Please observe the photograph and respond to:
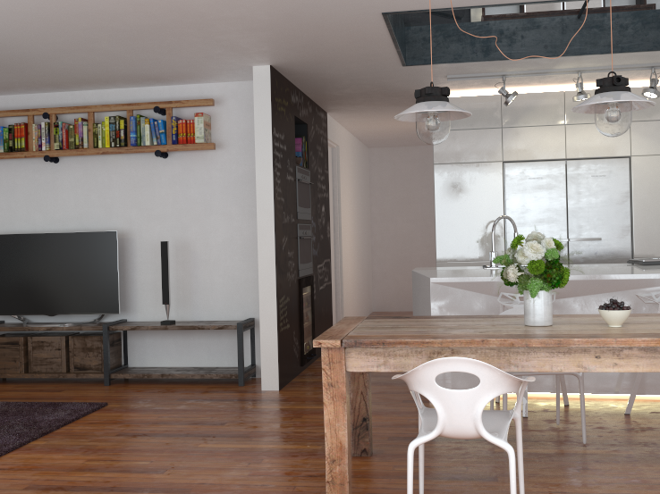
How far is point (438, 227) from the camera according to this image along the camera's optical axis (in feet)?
24.2

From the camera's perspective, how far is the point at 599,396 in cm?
549

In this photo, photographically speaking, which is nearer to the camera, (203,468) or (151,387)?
(203,468)

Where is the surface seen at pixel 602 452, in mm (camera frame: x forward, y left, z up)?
(4176, -1436, -1084)

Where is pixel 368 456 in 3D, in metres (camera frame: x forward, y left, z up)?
(4.23, -0.20, -1.12)

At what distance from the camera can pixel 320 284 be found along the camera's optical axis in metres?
7.89

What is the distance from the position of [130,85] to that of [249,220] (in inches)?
60.3

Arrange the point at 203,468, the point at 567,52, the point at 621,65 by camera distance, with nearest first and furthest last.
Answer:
1. the point at 203,468
2. the point at 567,52
3. the point at 621,65

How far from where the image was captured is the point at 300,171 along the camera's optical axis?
7.01 m

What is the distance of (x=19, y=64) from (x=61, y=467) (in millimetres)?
3134

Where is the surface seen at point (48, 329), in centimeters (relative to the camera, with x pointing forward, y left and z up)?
(665, 234, -69)

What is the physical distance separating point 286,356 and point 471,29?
2.96 metres

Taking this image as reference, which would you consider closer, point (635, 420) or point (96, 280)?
point (635, 420)

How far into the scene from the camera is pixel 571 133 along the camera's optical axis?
23.5 feet

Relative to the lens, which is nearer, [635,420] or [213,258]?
[635,420]

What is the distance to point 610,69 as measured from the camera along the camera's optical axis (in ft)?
21.2

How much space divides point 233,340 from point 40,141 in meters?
2.38

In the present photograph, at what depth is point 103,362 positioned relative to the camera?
21.7 feet

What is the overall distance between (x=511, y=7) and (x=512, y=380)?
3.57 m

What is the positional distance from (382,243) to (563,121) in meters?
5.22

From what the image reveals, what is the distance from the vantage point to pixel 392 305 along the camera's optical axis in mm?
12094

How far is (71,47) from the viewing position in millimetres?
5390

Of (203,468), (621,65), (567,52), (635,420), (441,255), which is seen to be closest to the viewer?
(203,468)
